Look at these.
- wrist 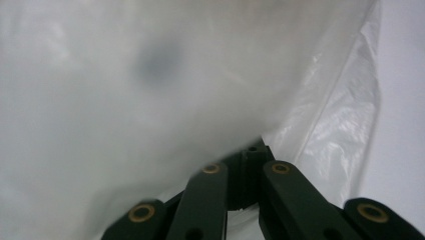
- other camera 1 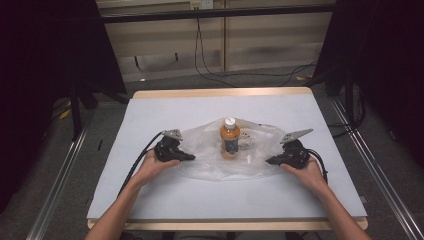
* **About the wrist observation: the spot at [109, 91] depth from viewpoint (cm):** 14.0
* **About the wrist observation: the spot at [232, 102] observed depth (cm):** 15.0
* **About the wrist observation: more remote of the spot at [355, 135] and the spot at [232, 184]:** spot at [355, 135]
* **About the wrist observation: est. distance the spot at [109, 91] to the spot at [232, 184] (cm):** 10.5
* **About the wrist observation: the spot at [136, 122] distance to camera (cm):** 13.6
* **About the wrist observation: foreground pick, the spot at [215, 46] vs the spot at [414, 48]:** spot at [215, 46]
